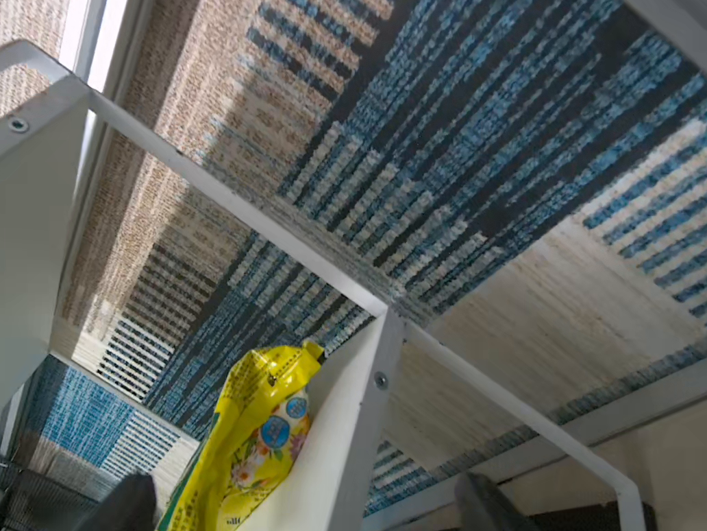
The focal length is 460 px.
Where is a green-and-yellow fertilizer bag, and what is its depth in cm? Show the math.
Location: (246, 457)
Edge pixels: (201, 445), (280, 481)
Apparent size = √((280 - 201)² + (481 - 445)²) = 87 px
Real size ≈ 4.0 cm
Distance = focal length · real size / apparent size = 460 · 4.0 / 87 = 21.1 cm
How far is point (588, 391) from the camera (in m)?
0.33
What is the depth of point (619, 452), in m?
0.28
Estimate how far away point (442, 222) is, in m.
0.29
